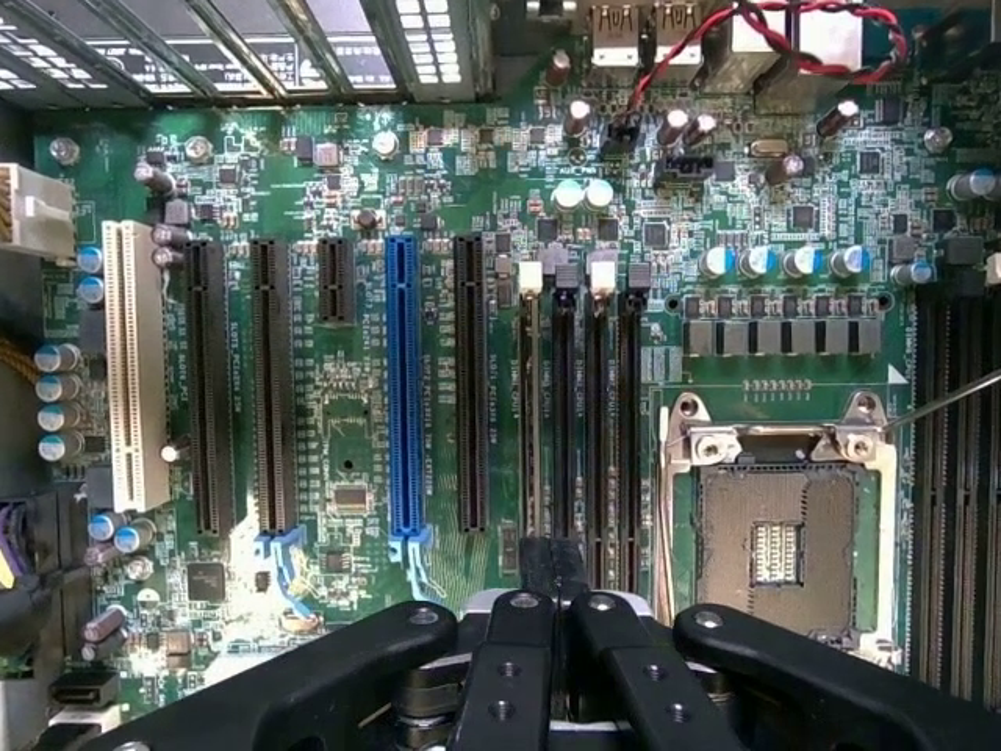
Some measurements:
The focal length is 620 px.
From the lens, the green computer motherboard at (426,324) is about 19 cm away.
